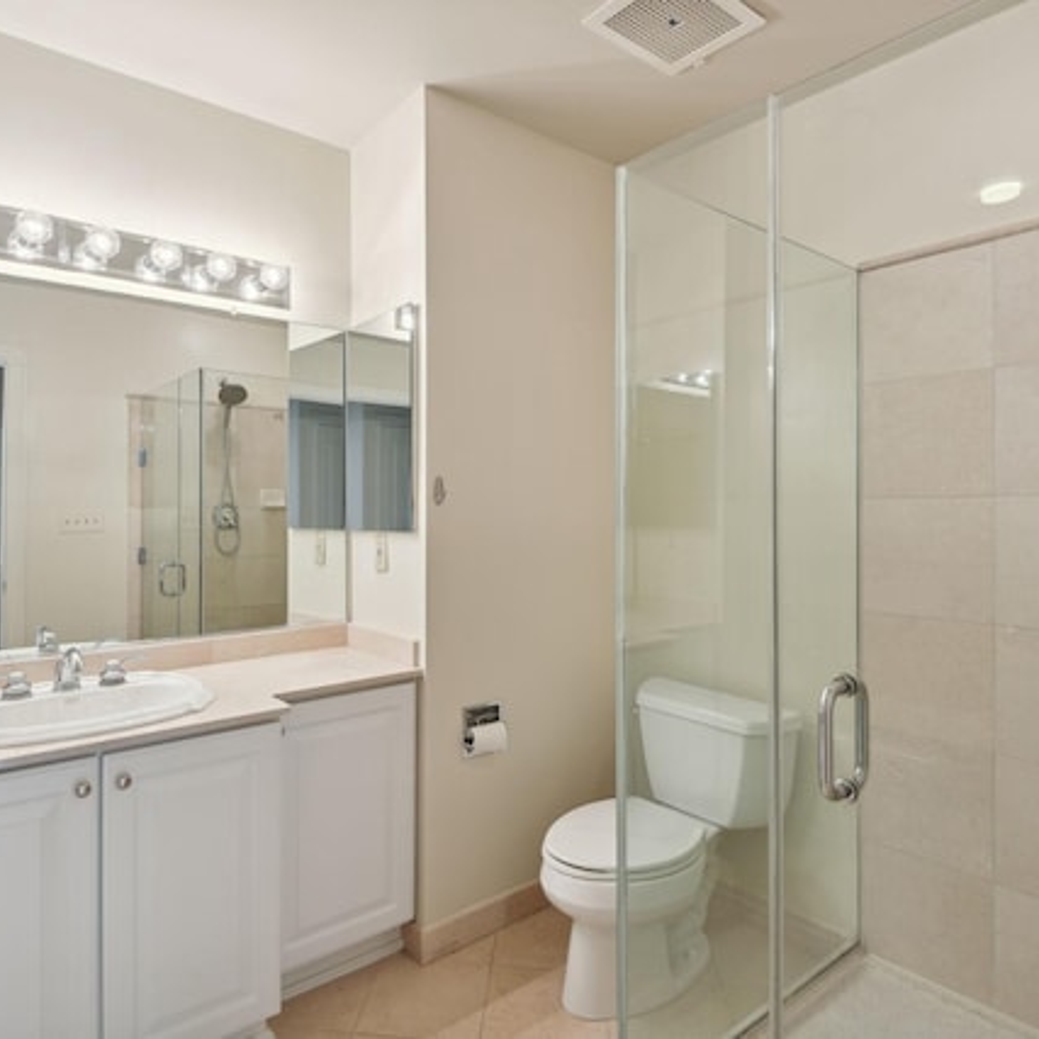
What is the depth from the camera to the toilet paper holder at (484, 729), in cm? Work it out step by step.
Edges: (484, 703), (484, 755)
Physical span parallel to the image plane ≈ 16.7 cm
Apparent span = 755 - 703 = 52 px
Focal length ≈ 720 px
Depth = focal length · physical span / apparent span = 720 · 16.7 / 52 = 231.2 cm
